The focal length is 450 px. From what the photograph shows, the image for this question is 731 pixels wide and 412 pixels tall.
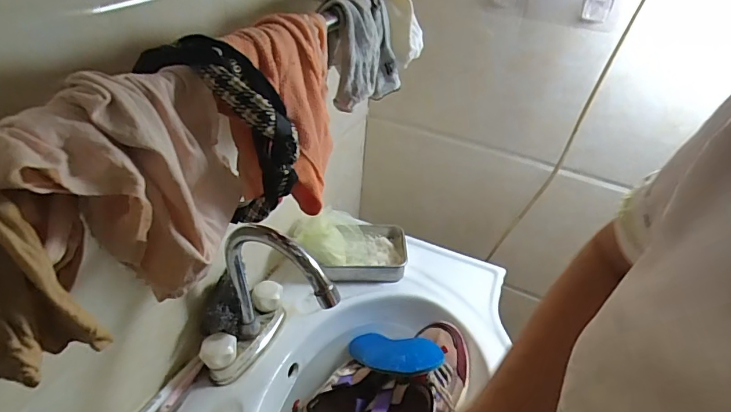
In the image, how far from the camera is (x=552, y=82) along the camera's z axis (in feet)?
2.243

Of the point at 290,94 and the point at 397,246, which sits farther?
the point at 397,246

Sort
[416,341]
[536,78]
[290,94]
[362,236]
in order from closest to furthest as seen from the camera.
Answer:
[290,94] < [416,341] < [536,78] < [362,236]

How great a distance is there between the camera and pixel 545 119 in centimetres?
71.7

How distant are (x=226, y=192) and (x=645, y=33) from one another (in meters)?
0.564

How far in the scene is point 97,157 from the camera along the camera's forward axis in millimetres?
240

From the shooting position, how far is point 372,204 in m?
1.017

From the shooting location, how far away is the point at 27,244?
21.5 cm

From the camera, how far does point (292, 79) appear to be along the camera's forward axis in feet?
1.258

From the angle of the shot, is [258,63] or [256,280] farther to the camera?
[256,280]

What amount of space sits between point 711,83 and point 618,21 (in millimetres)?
188

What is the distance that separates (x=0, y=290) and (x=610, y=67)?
670mm

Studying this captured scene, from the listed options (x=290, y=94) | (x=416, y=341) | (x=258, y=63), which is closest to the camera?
(x=258, y=63)

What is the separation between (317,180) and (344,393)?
0.267 meters

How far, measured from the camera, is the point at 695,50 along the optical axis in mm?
615

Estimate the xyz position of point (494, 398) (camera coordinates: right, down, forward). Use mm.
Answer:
(99, 146, 346)

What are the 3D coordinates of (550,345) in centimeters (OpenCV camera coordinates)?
(14.3, 10.7, 34.8)

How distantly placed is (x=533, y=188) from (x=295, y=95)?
0.563m

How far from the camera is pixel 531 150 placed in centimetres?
75.6

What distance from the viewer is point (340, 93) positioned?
477 mm

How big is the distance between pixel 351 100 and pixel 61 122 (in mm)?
294

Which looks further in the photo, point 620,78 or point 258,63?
point 620,78

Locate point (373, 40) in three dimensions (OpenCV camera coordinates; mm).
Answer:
(9, -174, 476)
